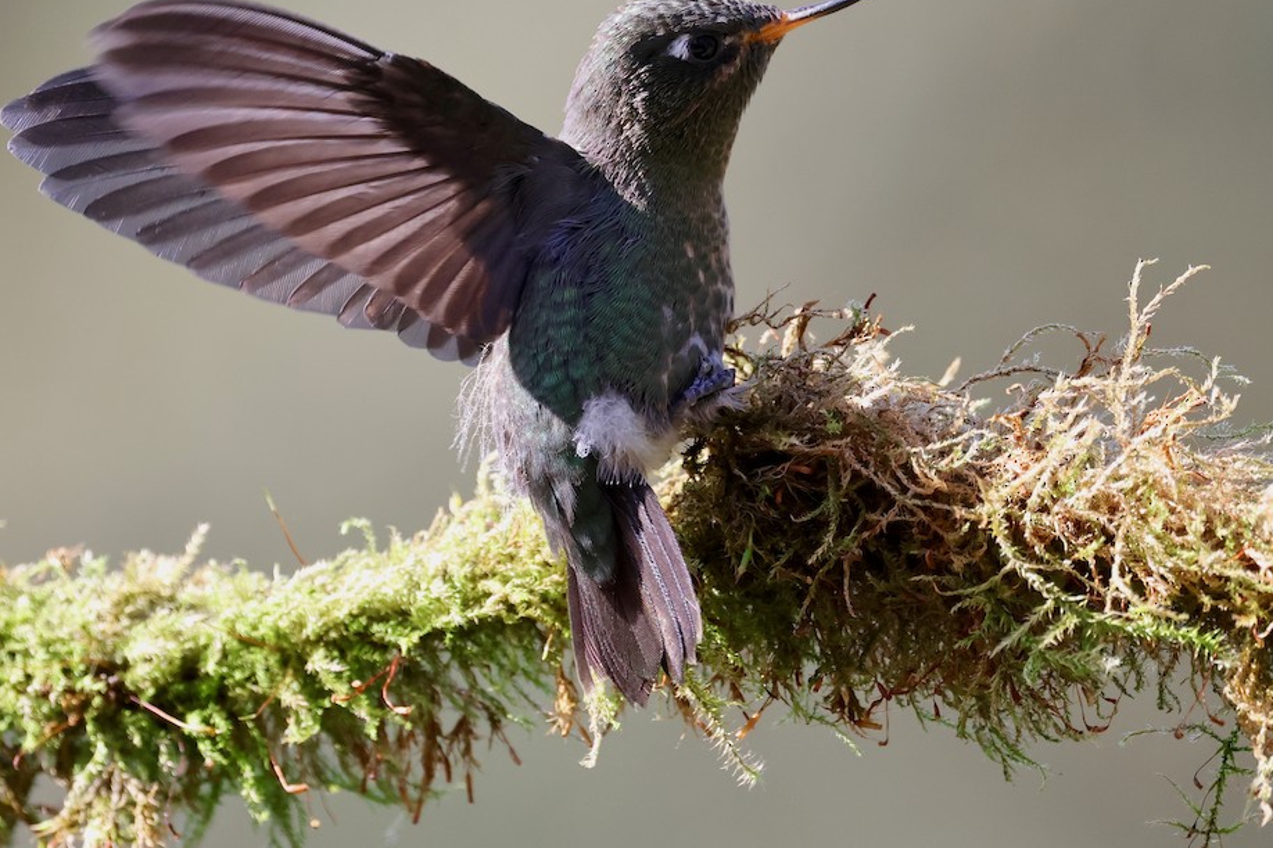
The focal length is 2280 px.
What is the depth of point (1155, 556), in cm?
22.9
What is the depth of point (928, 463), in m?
0.241
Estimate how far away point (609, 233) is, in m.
0.274
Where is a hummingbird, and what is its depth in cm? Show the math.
Pixel: (459, 243)
Opposite edges: (107, 24), (725, 403)
Apparent size = sqrt((725 - 107)^2 + (403 - 24)^2) = 725 px
Real size: about 8.4 cm
Distance from the camera = focal length * real size / apparent size = 2280 * 8.4 / 725 = 26.4 cm
